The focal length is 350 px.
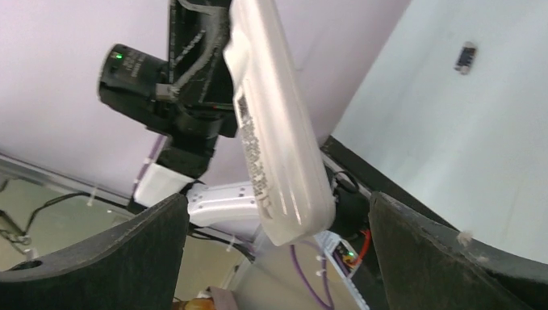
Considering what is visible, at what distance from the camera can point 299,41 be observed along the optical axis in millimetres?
729

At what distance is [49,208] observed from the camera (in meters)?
0.704

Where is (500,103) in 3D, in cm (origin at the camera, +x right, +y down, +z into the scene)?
(27.1, -6.1, 40.8)

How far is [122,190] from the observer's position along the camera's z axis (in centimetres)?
73.0

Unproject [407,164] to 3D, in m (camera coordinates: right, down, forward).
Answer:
(0.196, 0.014, 0.504)

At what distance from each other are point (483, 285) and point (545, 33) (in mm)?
459

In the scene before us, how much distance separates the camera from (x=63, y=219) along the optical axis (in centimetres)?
71.6

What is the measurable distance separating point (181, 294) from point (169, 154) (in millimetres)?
651

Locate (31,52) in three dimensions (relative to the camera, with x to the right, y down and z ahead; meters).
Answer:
(-0.427, -0.180, 0.616)

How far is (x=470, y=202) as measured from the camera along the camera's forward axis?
0.390m

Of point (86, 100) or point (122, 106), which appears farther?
point (86, 100)

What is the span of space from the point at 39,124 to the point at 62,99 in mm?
67

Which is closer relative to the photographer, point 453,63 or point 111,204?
point 453,63

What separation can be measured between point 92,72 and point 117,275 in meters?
0.662

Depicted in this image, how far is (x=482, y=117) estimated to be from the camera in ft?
1.387

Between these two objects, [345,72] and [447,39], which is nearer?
[447,39]

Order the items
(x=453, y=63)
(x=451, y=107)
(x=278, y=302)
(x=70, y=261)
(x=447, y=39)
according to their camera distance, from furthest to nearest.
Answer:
(x=278, y=302) → (x=447, y=39) → (x=453, y=63) → (x=451, y=107) → (x=70, y=261)

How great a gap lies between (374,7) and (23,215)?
2.764 ft

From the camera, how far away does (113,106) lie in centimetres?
32.8

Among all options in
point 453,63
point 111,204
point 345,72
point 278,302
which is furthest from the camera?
point 345,72

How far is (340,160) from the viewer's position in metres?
0.672

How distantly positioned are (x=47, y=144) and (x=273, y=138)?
680 millimetres

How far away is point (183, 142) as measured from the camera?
369 millimetres
